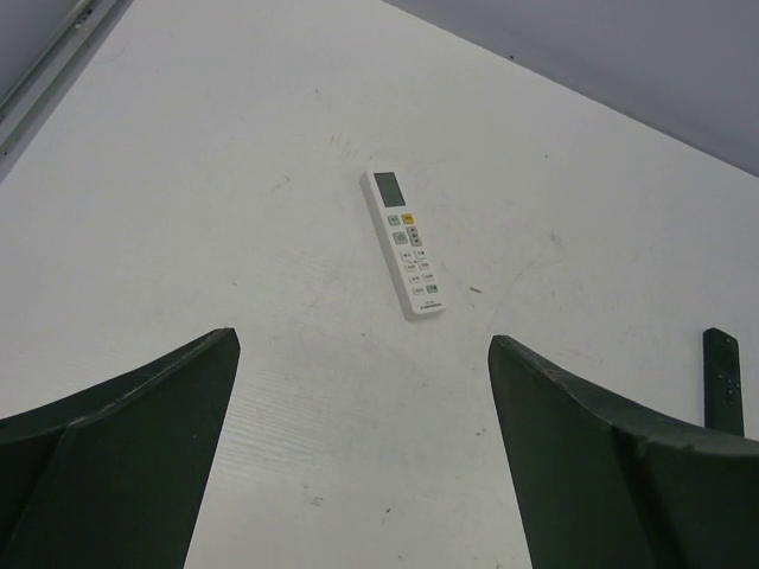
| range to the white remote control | 16.2 inches |
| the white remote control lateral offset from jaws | right: 0.9 inches |
